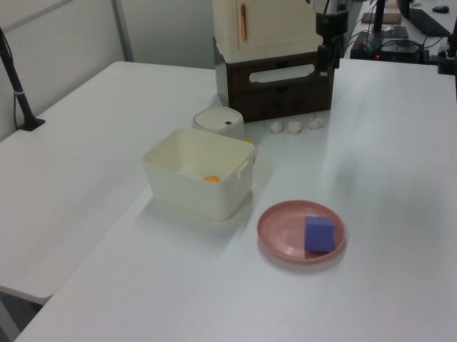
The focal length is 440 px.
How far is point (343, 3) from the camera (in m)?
0.97
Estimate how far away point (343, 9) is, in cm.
97.3
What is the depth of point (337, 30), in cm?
101.5
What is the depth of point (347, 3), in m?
0.98
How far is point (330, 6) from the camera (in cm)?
97.5
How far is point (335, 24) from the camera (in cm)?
100.5
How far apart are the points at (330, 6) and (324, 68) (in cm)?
14.0
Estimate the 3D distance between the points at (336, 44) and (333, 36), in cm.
3.1
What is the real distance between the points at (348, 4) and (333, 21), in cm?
4.7
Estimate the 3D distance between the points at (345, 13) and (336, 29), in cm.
4.2
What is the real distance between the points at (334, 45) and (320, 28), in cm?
5.6
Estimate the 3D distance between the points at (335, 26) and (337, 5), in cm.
5.1
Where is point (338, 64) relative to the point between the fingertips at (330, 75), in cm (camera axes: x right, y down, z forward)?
2.5, -3.3, 2.0
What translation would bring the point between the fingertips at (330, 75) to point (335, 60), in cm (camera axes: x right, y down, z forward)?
1.9, -4.3, 1.6
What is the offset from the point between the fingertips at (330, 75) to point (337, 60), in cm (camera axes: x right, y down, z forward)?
2.2, -4.2, 1.4
